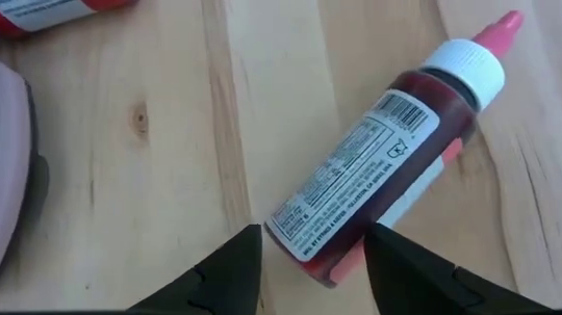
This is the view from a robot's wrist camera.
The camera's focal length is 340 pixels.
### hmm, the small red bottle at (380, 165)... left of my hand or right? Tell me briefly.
With the gripper as reference, the small red bottle at (380, 165) sits to the right.

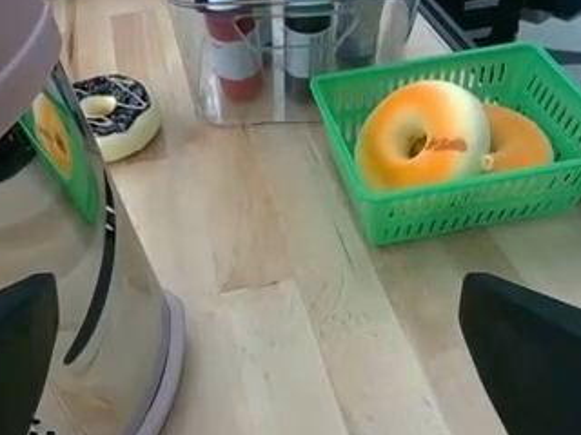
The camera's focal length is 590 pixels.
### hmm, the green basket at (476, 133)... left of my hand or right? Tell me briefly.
With the gripper as reference, the green basket at (476, 133) sits to the right.

